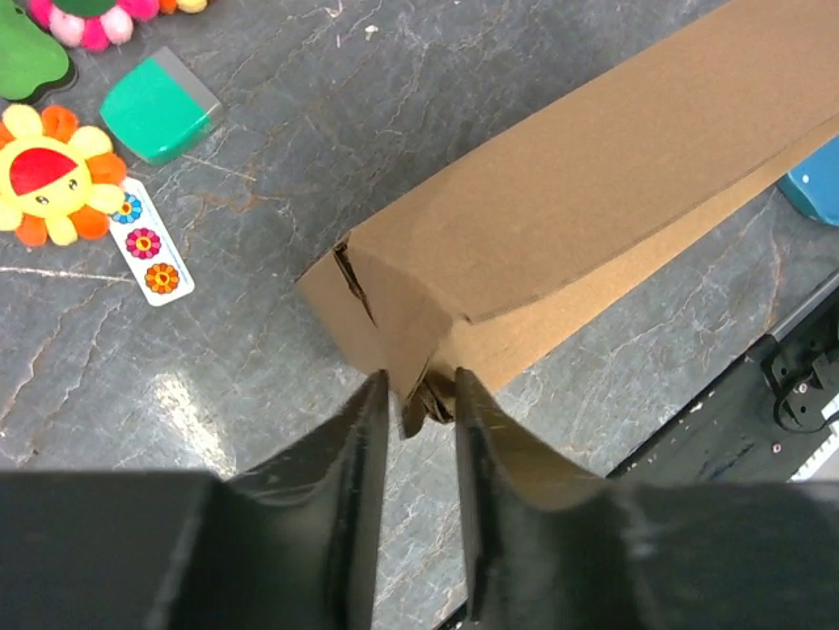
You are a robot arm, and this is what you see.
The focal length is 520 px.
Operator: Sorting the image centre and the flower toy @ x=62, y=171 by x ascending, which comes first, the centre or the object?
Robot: the object
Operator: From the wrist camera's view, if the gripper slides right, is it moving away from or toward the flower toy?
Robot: away from
